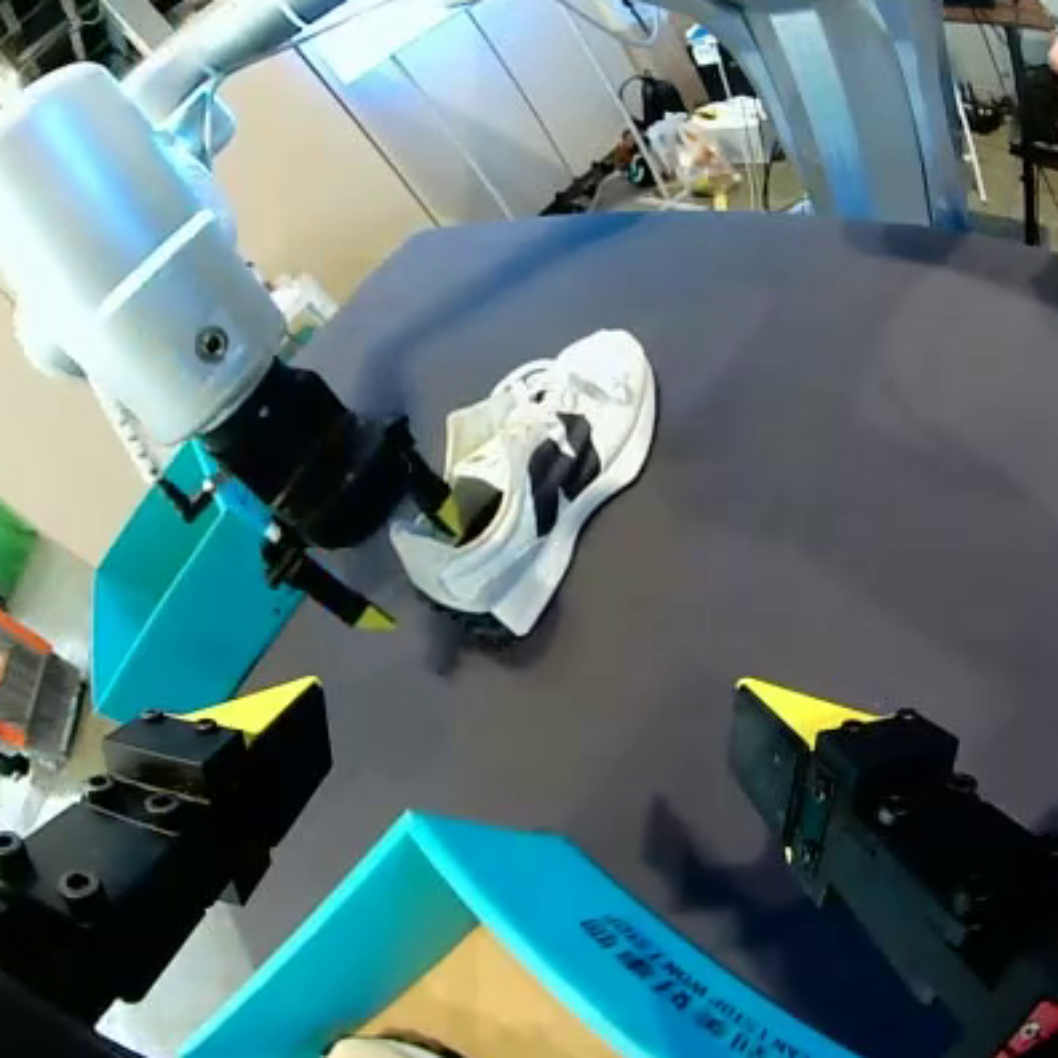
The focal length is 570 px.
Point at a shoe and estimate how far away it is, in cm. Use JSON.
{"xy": [533, 455], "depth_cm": 40.7}
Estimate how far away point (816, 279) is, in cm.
48.3
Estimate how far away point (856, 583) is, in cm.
31.2
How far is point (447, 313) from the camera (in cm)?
84.2
